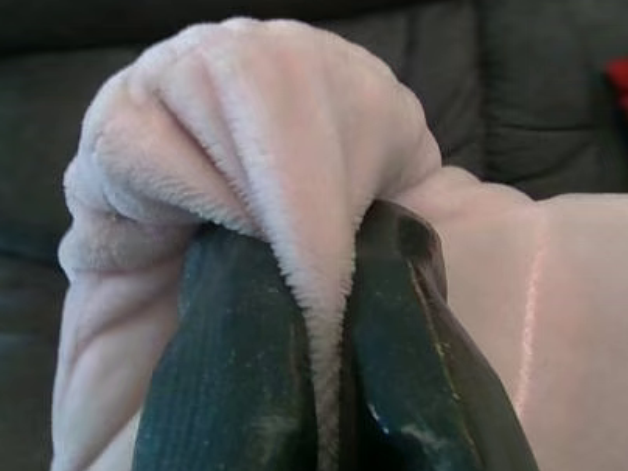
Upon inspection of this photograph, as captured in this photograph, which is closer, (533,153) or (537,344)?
(537,344)

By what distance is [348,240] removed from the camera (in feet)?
0.231

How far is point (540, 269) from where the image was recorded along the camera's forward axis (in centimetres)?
11.4

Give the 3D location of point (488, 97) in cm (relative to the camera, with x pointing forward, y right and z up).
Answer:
(77.6, 21.3, 17.2)

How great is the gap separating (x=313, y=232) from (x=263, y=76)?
0.022 meters

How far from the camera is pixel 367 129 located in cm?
8.7

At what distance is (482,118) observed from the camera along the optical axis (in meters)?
0.776

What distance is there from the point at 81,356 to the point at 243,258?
56 mm

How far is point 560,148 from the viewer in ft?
2.616

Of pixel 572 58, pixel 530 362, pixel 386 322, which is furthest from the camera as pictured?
pixel 572 58

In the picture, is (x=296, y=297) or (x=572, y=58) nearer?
(x=296, y=297)

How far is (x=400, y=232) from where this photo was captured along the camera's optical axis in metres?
0.079

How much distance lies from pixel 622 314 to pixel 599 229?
0.023 metres

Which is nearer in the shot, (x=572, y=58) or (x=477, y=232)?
(x=477, y=232)

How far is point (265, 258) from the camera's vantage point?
6.9 cm

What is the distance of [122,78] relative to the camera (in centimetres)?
8.7

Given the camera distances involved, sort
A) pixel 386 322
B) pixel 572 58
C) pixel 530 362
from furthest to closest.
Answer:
pixel 572 58 → pixel 530 362 → pixel 386 322

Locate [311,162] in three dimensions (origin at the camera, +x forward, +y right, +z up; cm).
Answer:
(7.2, 0.0, 0.9)

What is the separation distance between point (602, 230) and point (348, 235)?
0.243ft

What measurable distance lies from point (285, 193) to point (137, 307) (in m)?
0.049

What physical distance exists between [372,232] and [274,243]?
1.5 centimetres

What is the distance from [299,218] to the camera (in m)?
0.068

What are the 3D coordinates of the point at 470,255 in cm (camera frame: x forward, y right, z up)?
(11.5, 2.8, -0.3)
